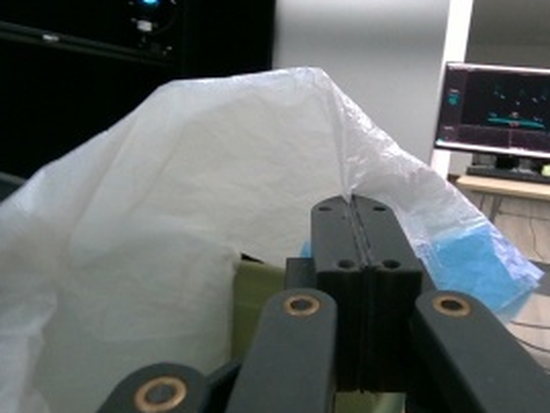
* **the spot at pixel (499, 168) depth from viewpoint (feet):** 6.0
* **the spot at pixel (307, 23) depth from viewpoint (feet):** 6.2
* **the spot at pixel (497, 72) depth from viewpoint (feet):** 5.6
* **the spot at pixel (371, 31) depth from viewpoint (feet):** 5.8
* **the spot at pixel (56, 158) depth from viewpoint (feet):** 4.7
